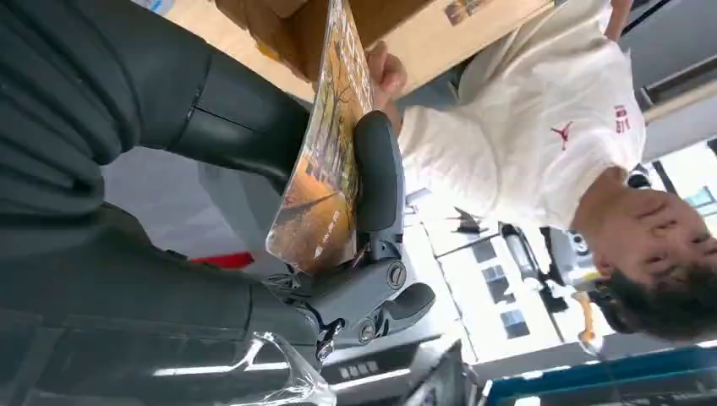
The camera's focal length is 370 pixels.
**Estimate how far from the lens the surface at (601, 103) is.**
From where the picture was taken, the surface at (601, 103) is about 675 mm away.

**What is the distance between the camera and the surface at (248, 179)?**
The surface at (248, 179) sits 1199 mm from the camera.

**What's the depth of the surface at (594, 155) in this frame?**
The range from the camera to the surface at (594, 155) is 664 mm.

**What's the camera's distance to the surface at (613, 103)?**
In camera coordinates, the surface at (613, 103) has a depth of 679 mm.

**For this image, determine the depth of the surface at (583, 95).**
The depth at the surface at (583, 95) is 675 mm.

